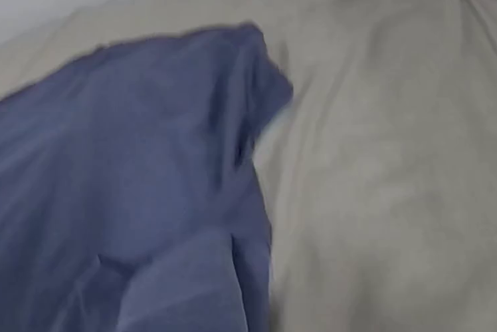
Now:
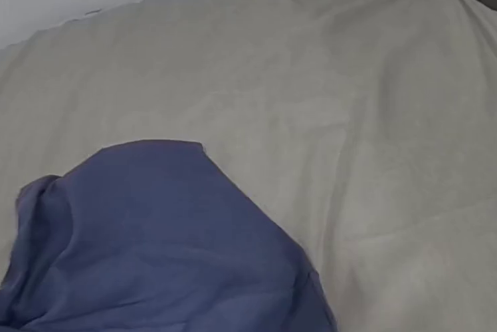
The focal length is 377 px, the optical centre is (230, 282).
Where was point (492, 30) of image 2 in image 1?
[478, 5]
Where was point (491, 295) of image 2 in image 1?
[453, 163]
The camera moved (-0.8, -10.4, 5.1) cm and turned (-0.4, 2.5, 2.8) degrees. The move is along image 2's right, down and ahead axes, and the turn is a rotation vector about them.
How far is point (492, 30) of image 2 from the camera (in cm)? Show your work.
In image 1: (478, 5)
Lens distortion: too large to triangulate
Depth ≈ 33.5 cm
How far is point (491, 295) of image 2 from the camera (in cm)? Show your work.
In image 1: (453, 163)
Lens distortion: too large to triangulate
Depth ≈ 19.2 cm
